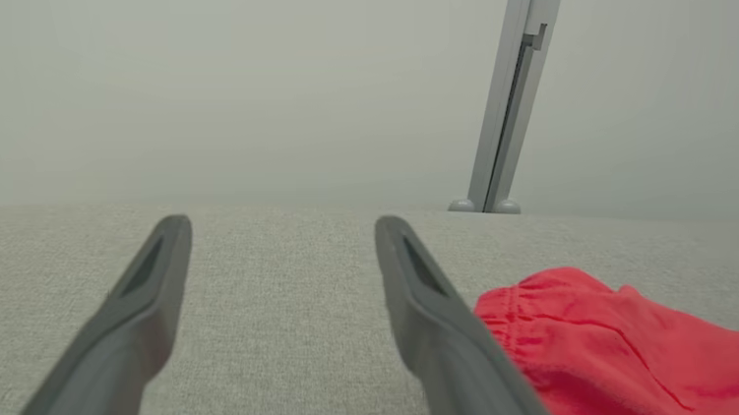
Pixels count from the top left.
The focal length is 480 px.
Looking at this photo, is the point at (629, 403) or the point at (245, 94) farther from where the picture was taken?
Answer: the point at (245, 94)
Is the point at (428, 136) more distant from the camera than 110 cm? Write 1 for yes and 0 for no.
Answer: 0
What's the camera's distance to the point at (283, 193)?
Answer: Its depth is about 73.7 cm.
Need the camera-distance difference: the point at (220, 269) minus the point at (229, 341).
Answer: 6.4 cm farther.
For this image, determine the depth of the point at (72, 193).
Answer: Somewhere near 70.4 cm.
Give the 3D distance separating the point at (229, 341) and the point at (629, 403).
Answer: Straight line: 19.4 cm.
